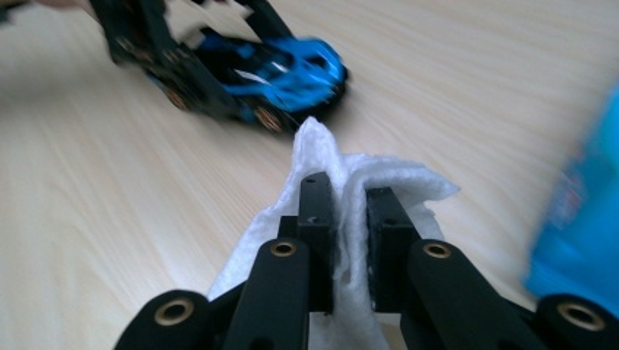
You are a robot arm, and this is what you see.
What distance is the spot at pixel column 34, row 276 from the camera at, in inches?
About 6.7 in.
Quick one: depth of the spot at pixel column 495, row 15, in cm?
27.2 cm.
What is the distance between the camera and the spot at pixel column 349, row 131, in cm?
Depth: 20.8 cm.
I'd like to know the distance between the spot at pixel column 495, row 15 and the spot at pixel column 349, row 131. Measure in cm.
My estimate is 18.5 cm.
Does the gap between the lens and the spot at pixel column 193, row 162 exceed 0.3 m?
Nope.
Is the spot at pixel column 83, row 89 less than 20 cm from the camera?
Nope.
